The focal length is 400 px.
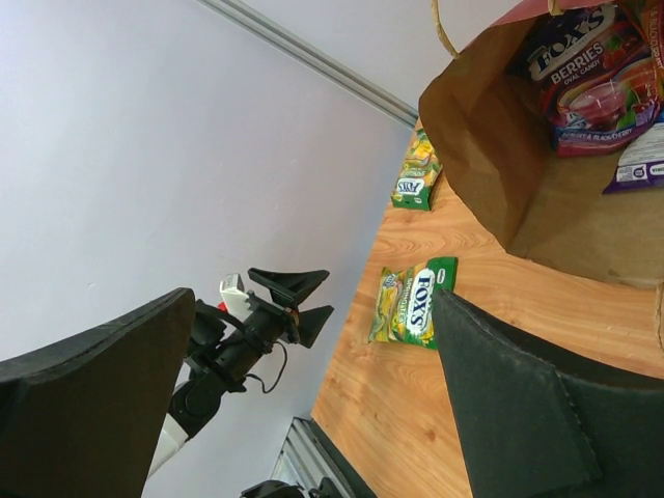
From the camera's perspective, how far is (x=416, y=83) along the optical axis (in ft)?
2.725

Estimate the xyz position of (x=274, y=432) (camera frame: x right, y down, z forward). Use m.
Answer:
(-0.117, 0.397, 0.858)

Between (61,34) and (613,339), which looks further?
(61,34)

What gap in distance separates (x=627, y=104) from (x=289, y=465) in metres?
0.804

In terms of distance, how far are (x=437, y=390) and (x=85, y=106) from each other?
0.747 metres

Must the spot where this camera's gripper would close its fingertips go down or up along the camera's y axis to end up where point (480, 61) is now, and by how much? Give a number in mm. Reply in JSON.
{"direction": "up", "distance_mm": 195}

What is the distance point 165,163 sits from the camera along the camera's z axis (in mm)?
761

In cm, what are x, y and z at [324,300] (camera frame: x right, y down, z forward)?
(-1.1, 11.8, 88.7)

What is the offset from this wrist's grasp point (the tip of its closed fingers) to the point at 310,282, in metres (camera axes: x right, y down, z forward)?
(-0.021, 0.035, 0.462)

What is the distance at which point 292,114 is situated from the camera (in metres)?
0.849

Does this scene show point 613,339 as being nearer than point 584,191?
Yes

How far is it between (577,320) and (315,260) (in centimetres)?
55.3

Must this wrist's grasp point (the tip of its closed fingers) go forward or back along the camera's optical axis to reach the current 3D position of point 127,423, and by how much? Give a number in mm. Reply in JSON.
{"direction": "back", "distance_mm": 48}

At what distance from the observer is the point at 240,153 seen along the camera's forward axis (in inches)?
31.96

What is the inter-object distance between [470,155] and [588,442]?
1.180ft

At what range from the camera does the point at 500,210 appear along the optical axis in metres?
0.399

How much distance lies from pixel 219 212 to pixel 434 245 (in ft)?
1.373

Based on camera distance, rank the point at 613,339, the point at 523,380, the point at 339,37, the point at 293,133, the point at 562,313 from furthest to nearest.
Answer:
the point at 293,133 > the point at 339,37 > the point at 562,313 > the point at 613,339 > the point at 523,380

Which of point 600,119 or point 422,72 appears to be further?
point 422,72

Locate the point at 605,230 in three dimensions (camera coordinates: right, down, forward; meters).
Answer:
(0.269, -0.015, 0.388)

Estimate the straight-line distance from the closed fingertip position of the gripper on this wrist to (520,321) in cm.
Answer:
38.6

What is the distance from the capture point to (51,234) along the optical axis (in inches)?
27.41

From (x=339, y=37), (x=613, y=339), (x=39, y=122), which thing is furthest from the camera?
(x=339, y=37)

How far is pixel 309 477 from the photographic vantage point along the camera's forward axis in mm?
723

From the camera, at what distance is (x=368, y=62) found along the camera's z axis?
0.824 metres

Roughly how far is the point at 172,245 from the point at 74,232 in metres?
0.166

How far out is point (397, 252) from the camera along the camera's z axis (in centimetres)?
75.7
